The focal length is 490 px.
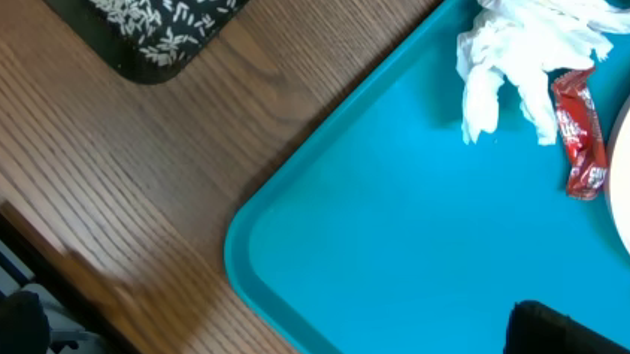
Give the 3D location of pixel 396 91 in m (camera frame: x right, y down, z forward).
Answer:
(0.050, -0.053, 0.305)

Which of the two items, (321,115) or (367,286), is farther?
(367,286)

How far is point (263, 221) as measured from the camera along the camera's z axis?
32.1 centimetres

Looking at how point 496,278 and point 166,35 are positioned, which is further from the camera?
point 496,278

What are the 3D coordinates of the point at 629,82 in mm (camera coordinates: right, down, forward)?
(194, -59, 311)

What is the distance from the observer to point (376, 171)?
0.317 metres

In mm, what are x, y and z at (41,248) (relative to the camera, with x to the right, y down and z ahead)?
(-187, 49, 320)

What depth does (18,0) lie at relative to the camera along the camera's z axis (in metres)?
0.279

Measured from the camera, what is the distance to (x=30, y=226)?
0.315 meters

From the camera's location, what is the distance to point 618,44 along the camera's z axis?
30.5 cm

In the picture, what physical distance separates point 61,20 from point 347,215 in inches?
8.57

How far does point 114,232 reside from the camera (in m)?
0.320

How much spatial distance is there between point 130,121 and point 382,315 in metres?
0.213

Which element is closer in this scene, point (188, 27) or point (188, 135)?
point (188, 27)

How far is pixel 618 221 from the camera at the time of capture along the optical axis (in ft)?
1.051

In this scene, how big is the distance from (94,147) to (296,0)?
159mm

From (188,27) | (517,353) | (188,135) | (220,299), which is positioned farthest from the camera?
(220,299)

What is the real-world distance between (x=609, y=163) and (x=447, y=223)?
10.3 cm

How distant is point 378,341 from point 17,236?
25.6 cm

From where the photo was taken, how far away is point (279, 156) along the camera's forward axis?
0.314m

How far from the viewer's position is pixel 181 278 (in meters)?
0.331

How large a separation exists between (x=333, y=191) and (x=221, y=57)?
0.112 metres

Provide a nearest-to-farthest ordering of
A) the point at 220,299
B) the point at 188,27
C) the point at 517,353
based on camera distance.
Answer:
the point at 517,353, the point at 188,27, the point at 220,299
